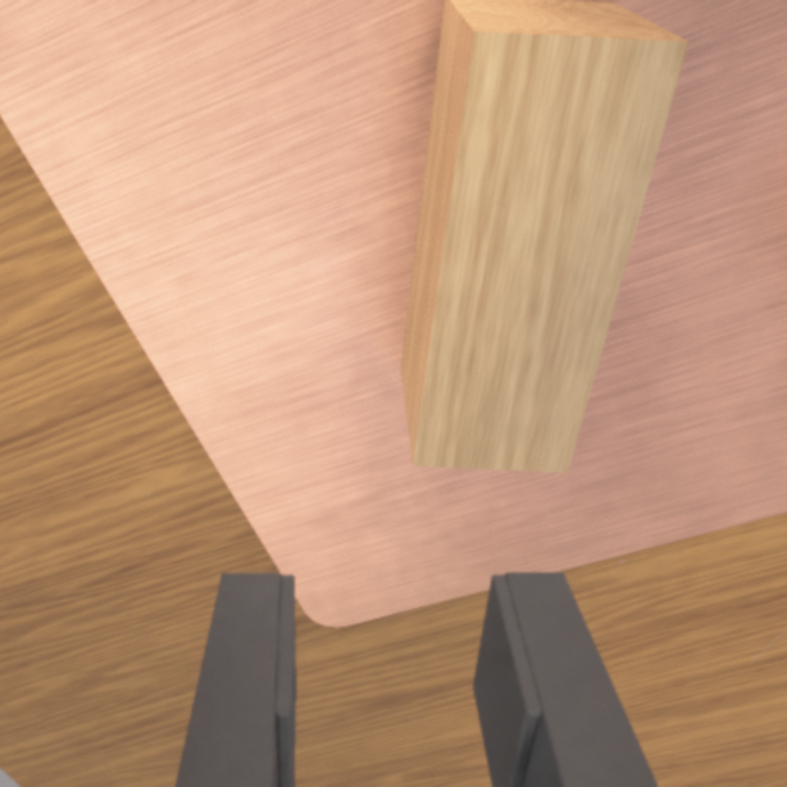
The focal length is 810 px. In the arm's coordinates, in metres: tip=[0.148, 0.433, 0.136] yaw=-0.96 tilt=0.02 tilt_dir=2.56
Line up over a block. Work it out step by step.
Block: at (527, 222)
Where the gripper would land: (354, 146)
Offset right in the picture: about 0.048 m
Offset up in the picture: about -0.002 m
Picture right, in the arm's axes = (cos(yaw), sin(yaw)) = (cos(-0.96), sin(-0.96)) = (0.574, -0.819)
Picture up, in the arm's axes = (-sin(yaw), cos(yaw)) = (0.819, 0.574)
Move = offset right * picture right + offset up * picture up = 0.048 * (0.574, -0.819) + (-0.002) * (0.819, 0.574) = (0.026, -0.040) m
Goal = tip + move = (0.148, 0.433) + (0.026, -0.040) = (0.174, 0.393) m
Length of the move = sqrt(0.026^2 + (-0.040)^2) = 0.048 m
Lined up already (within 0.02 m)? 0.048 >= 0.02, so no
